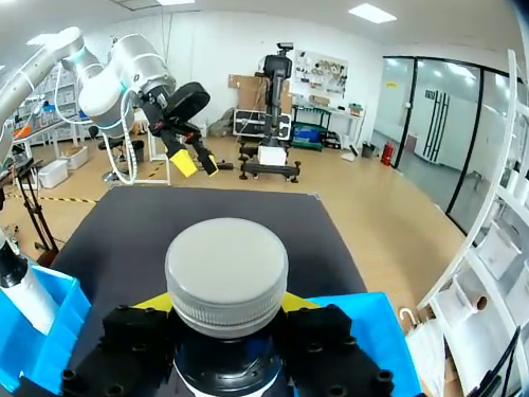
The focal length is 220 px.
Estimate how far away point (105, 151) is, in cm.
292.2
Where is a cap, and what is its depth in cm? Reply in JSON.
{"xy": [224, 264], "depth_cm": 7.6}
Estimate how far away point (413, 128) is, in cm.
280.0
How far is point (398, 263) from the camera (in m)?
1.48
